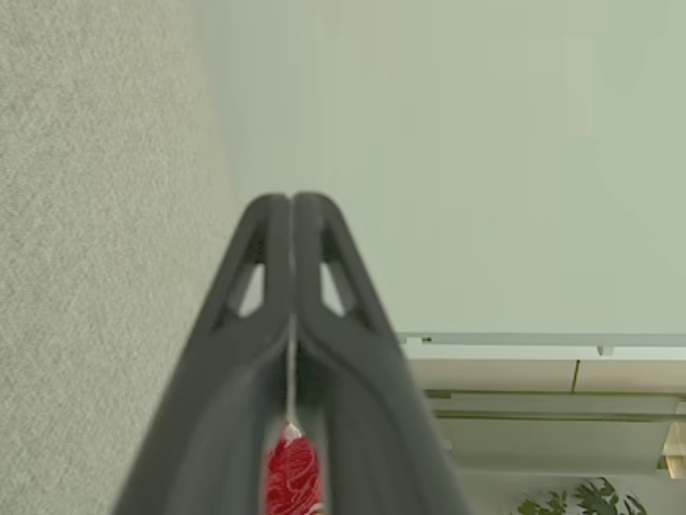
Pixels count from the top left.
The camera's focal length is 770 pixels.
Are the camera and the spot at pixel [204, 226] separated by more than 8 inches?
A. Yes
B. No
A
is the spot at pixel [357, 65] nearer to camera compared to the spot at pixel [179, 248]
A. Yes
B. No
B
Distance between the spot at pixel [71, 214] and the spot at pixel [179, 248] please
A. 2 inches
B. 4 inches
B
